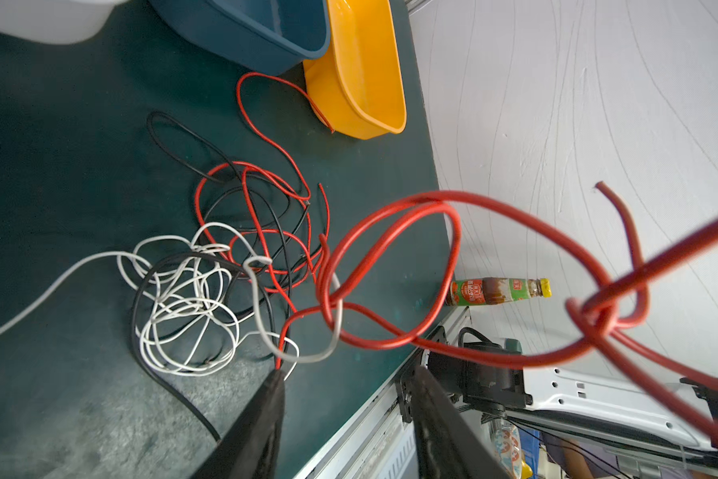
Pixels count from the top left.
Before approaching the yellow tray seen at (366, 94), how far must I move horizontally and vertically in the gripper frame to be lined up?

1.5 inches to the right, 3.0 inches up.

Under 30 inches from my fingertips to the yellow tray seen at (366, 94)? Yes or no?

Yes.

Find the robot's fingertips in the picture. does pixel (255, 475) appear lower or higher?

Lower.

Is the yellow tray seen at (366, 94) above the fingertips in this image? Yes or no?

Yes.

